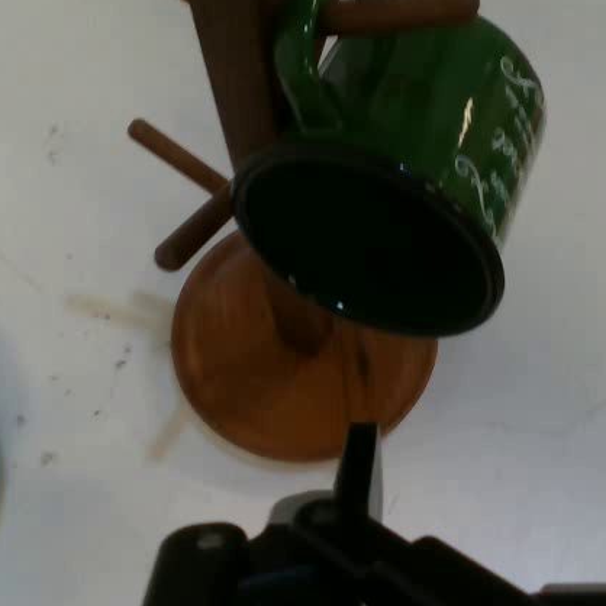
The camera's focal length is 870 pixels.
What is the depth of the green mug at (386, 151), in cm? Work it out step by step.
Actual size ≈ 7.4 cm
Edge pixels: (293, 126), (523, 189)
Size in the image = sqrt((523 - 293)^2 + (189 - 126)^2) = 238 px
Distance = focal length * actual size / size in the image = 870 * 7.4 / 238 = 27.1 cm
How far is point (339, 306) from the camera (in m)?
0.310
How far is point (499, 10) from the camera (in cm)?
59.9
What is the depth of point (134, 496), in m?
0.466
